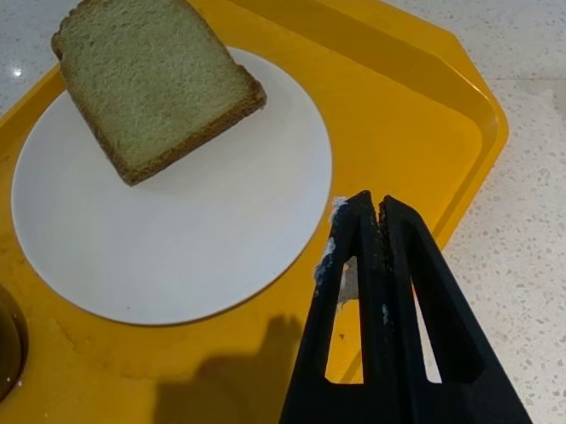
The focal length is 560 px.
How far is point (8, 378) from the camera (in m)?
0.303
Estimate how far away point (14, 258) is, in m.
0.346
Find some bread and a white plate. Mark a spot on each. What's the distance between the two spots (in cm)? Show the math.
Bread: at (159, 86), depth ≈ 35.8 cm
White plate: at (159, 250), depth ≈ 34.2 cm
Gap in the image plane ≈ 10.5 cm
Depth gap = 35.8 - 34.2 = 1.6 cm
Distance = √(gap in the image plane² + depth gap²) = √(10.5² + 1.6²) = 10.6 cm
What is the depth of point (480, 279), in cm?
33.9
